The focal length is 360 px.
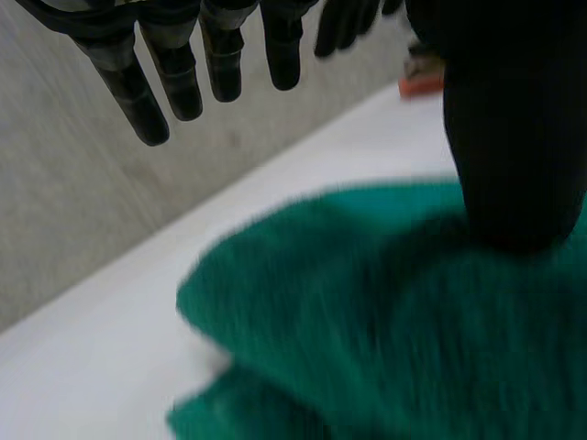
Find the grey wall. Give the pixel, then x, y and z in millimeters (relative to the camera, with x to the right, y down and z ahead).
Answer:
(74,201), at (-346, -35, 564)

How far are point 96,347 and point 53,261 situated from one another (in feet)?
1.008

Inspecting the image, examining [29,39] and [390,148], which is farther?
[29,39]

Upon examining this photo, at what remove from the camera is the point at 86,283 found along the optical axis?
0.552 meters

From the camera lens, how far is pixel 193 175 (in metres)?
0.659

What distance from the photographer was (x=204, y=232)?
1.611ft

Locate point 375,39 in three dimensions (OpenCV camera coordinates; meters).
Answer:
(0.193, -0.437, 0.851)

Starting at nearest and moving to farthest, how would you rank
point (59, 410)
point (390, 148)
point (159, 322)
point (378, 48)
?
point (59, 410) → point (159, 322) → point (390, 148) → point (378, 48)

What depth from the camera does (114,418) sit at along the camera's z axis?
22.4 cm

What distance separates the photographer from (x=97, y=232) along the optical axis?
58.5cm

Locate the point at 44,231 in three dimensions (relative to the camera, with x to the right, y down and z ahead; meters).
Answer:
(-0.383, 0.013, 0.546)

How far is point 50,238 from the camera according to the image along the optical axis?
552 mm

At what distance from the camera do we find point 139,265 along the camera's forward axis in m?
0.495

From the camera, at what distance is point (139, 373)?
0.837 feet

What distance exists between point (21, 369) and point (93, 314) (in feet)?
0.258

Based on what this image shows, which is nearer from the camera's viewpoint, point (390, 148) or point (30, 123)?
point (390, 148)

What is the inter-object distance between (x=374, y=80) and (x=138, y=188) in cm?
59.5

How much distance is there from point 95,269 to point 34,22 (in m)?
0.375
